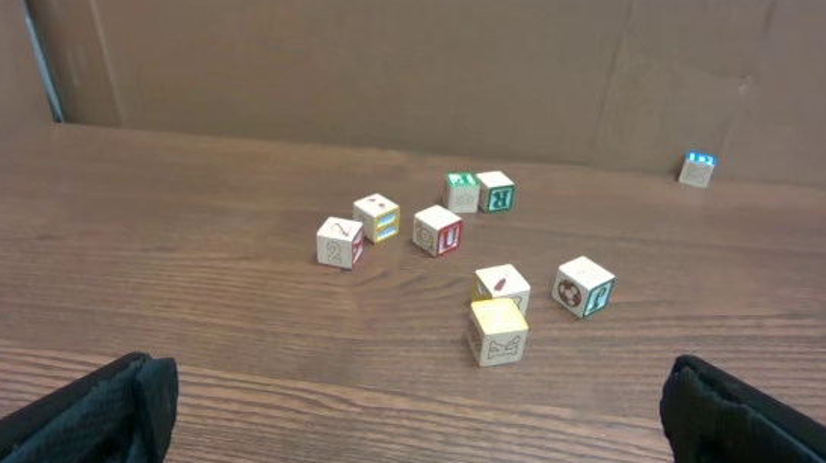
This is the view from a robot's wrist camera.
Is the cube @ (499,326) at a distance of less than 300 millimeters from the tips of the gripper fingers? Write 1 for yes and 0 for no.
1
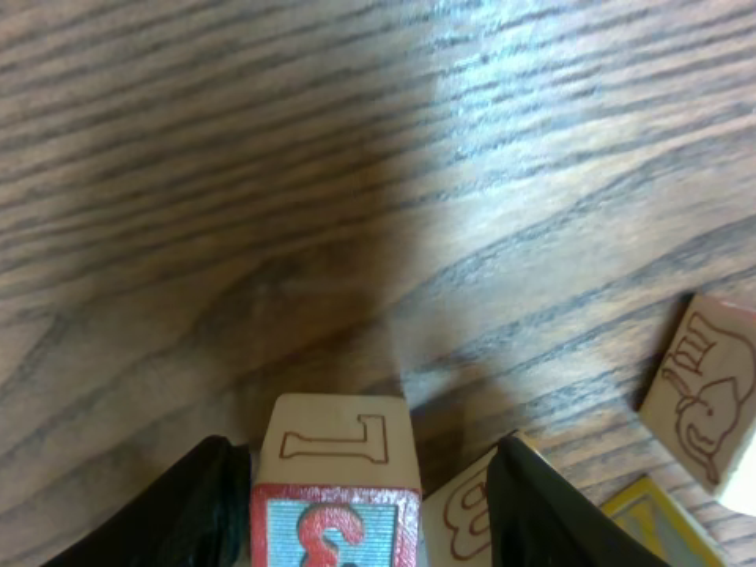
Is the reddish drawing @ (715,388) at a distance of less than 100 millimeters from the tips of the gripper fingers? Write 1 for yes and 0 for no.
1
